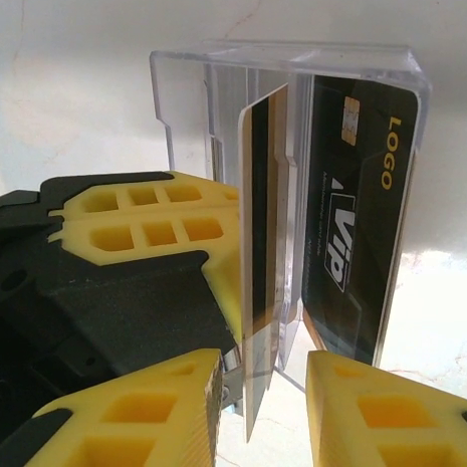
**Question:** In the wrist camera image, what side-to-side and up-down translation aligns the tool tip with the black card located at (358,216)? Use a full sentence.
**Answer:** Move 24 mm right and 29 mm up to align with the black card located at (358,216).

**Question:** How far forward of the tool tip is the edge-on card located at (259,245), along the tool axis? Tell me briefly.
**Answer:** Still 24 mm.

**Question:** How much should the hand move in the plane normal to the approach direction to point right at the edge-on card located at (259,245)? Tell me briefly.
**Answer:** Go 1 mm left and 20 mm up.

